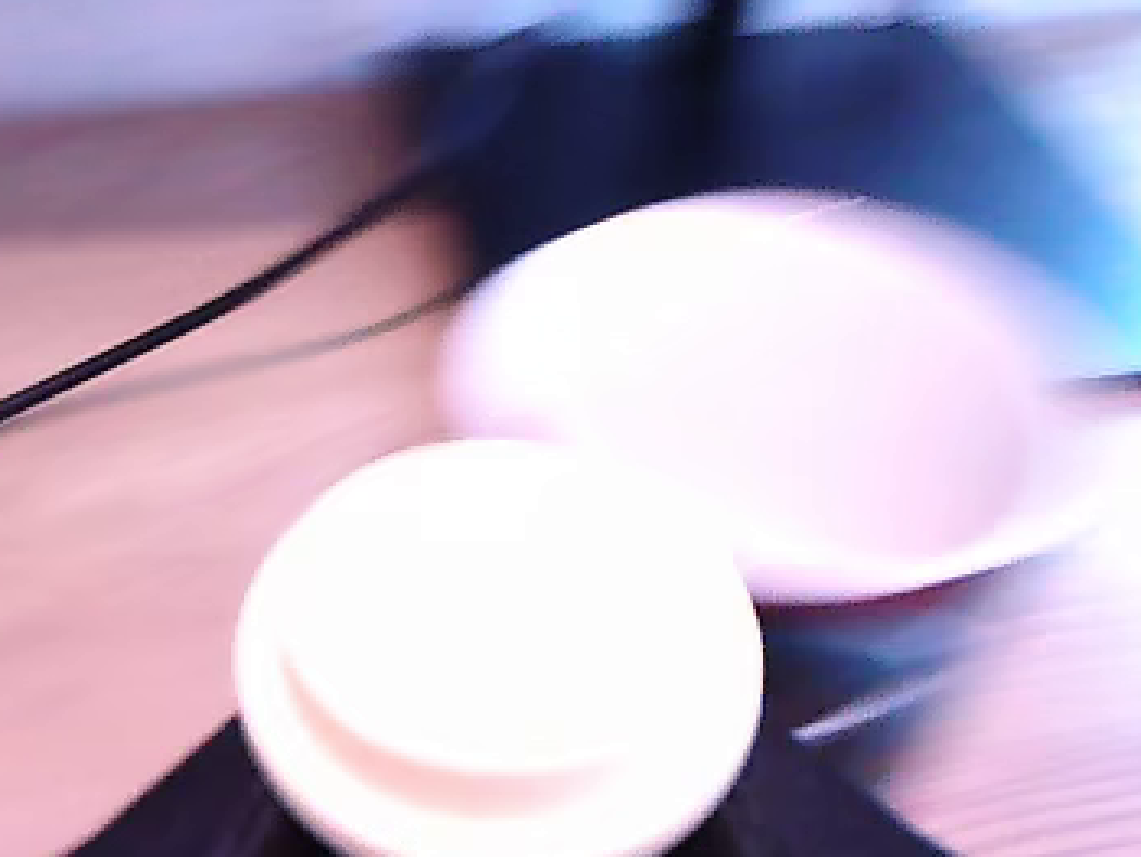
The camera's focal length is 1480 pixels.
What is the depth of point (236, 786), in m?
0.103
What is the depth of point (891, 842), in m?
0.093
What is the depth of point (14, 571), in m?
0.291
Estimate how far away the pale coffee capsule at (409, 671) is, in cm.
9.2
